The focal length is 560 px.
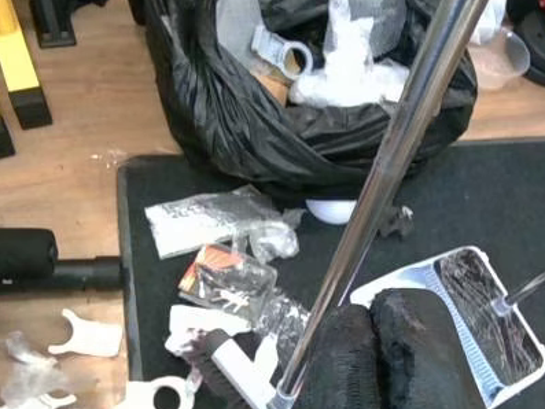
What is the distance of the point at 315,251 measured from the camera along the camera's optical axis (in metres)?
0.90

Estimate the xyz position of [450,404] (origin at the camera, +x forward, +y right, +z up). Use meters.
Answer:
(0.065, 0.022, -0.024)

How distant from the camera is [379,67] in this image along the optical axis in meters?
0.86

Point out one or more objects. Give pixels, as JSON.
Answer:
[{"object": "white dustpan", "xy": [467, 334]}, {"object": "metal broom handle", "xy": [408, 132]}]

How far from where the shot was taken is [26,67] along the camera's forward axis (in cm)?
95.6

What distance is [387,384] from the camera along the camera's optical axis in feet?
0.24

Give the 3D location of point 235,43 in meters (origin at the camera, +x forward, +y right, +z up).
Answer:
(0.820, -0.050, 0.231)

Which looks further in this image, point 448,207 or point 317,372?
point 448,207

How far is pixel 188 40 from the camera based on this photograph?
0.76 meters

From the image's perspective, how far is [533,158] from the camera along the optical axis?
106.4 cm

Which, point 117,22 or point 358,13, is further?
point 117,22

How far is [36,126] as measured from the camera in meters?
0.96

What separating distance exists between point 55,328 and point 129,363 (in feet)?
0.37

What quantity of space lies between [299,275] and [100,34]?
59.0 cm

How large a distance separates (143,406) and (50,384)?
12.2 cm

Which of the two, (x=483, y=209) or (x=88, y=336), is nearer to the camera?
(x=88, y=336)

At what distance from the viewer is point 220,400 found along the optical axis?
76.7cm

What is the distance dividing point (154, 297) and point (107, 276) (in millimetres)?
73
